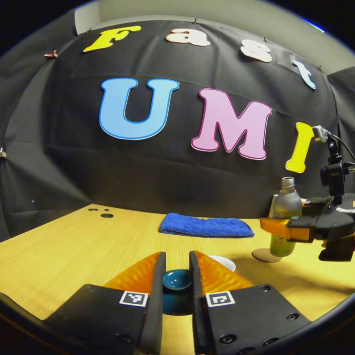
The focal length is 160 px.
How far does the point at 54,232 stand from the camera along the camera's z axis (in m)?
0.321

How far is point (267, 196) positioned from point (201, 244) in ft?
1.659

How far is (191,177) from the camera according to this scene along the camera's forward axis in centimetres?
69.3

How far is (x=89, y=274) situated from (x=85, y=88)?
0.762m

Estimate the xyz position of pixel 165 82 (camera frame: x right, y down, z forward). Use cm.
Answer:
(-5.3, -46.7, 57.7)

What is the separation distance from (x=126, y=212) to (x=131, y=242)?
0.315 metres

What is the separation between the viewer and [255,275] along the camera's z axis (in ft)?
0.852

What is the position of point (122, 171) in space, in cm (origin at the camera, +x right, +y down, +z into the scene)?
(-24.0, -2.8, 66.2)

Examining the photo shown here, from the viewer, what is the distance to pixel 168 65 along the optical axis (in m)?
0.562

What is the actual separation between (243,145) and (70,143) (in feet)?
2.560

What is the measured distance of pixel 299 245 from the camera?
0.401 meters

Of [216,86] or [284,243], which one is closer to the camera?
[284,243]

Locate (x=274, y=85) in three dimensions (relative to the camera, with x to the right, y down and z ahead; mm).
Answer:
(541, -595, 630)

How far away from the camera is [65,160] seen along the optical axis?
591 millimetres

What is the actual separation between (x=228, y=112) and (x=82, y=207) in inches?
34.03

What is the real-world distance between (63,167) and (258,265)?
0.840 m

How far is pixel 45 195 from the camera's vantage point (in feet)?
1.790

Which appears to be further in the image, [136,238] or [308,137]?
[308,137]

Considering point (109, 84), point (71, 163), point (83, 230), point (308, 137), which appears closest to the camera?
point (83, 230)

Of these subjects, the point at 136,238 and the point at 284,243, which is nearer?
the point at 284,243

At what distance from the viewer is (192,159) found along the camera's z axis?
678mm

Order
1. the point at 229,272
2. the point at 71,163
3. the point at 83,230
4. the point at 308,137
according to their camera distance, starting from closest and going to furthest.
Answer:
the point at 229,272, the point at 83,230, the point at 71,163, the point at 308,137

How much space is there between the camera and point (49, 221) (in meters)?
0.536
